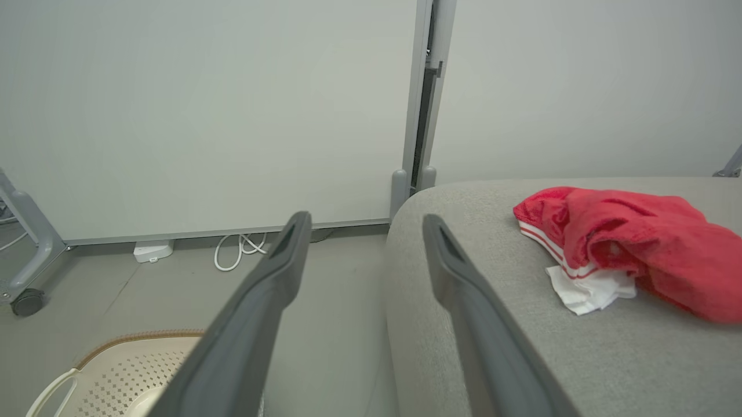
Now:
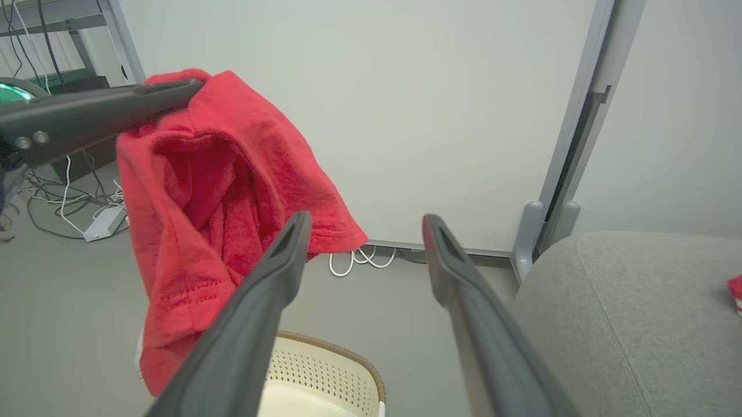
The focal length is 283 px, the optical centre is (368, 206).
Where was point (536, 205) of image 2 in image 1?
[401, 173]
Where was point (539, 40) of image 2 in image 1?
[376, 19]
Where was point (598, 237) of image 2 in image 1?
[433, 190]
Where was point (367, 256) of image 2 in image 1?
[256, 245]
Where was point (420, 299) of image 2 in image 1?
[311, 276]
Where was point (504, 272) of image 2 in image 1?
[386, 238]
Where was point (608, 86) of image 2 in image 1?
[441, 61]
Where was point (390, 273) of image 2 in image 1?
hidden
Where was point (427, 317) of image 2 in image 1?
[318, 291]
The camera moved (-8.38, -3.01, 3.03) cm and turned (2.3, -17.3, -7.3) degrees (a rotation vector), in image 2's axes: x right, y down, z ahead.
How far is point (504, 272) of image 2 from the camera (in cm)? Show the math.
Same point in image 1: (386, 238)
Lens distortion: small
With the camera's turn undone = (386, 238) rotated by (-2.3, 17.3, 7.3) degrees = (471, 260)
Shift in x = 471 - 504 = -33 px
Pixels from centre = 471 - 368 = 103 px
Depth = (focal length × move right - pixels from centre × move ahead) / shift = (283 × (-8.38) - 103 × 3.03) / (-33) = (-2371.54 - 312.09) / (-33) = -2683.63 / (-33) = 81.3 cm
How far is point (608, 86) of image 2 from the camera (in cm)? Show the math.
Same point in image 1: (441, 61)
Lens distortion: too large to triangulate
Estimated depth ≈ 50.9 cm
